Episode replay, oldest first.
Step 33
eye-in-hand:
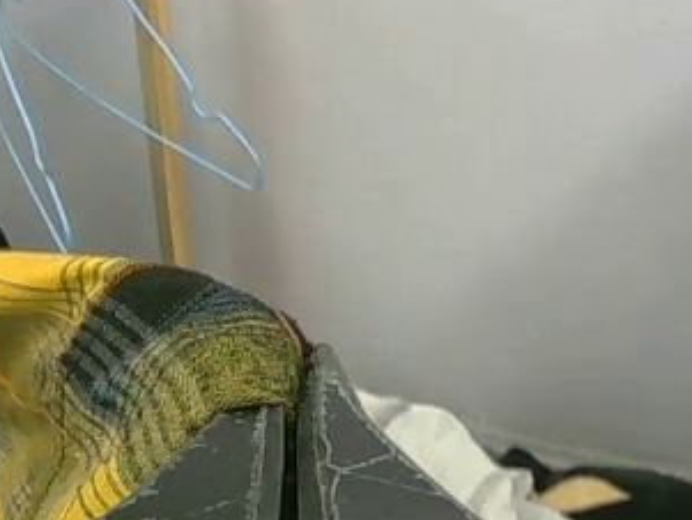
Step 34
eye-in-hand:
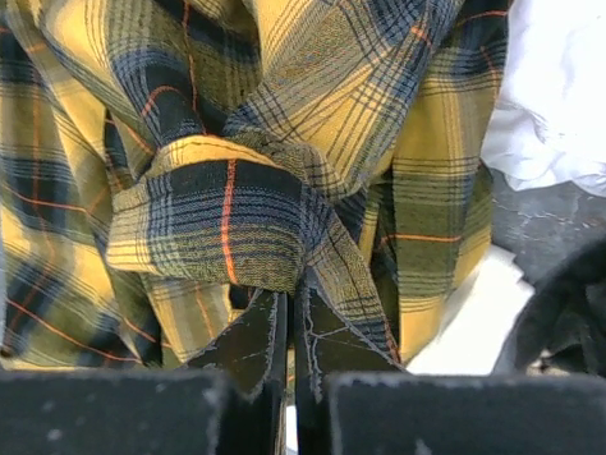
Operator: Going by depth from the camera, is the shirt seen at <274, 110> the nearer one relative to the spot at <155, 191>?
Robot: no
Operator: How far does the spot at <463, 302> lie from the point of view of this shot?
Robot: 15.4 inches
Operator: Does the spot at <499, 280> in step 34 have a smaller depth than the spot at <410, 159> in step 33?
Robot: yes
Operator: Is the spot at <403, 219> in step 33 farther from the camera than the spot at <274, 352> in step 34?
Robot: yes
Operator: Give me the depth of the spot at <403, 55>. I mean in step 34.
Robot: 7.2 inches
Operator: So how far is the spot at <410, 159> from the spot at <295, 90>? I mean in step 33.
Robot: 4.6 inches
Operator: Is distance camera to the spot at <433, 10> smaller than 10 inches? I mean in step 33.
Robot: no
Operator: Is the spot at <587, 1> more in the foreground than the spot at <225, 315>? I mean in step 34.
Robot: yes
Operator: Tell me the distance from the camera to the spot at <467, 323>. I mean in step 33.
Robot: 34.1 inches
